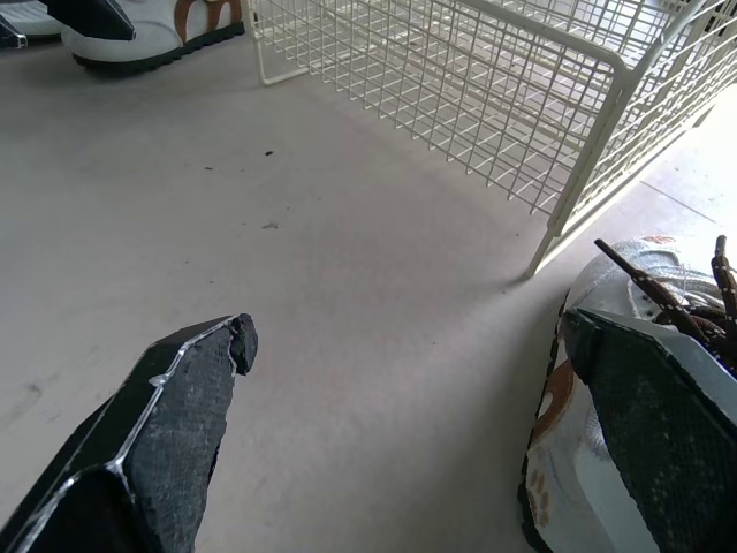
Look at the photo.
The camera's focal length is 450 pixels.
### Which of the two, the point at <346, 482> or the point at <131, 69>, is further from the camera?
point at <131, 69>

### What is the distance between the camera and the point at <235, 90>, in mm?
316

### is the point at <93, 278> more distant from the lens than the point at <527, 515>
Yes

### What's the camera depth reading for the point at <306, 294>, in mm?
207

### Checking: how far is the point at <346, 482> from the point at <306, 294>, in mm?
84

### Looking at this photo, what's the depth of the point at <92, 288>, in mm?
205

